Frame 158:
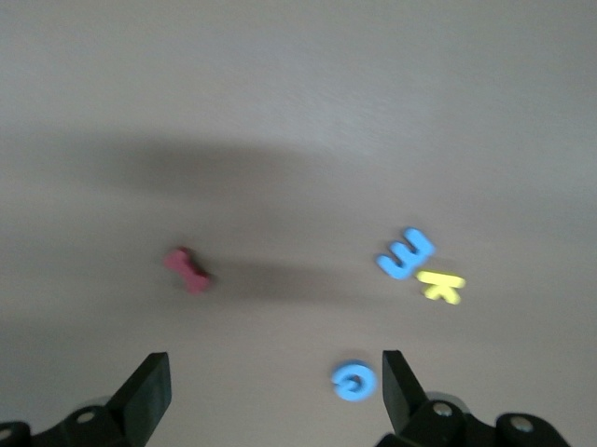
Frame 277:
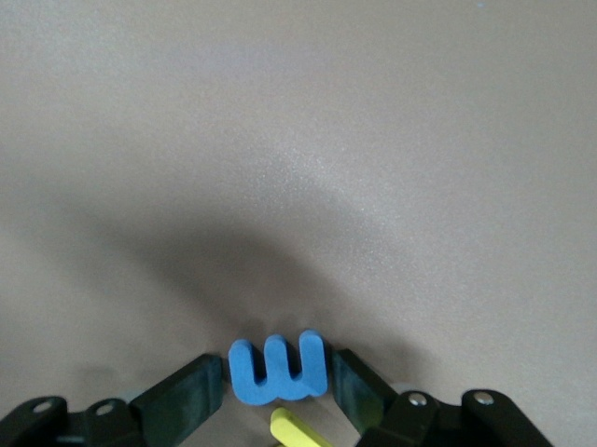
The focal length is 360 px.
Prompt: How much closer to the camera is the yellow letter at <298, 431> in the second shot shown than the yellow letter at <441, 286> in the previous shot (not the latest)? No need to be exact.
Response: 5 inches.

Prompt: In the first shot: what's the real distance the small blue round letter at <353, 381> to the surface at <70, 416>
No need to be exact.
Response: 8 inches.

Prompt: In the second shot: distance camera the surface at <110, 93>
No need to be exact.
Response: 5 inches.

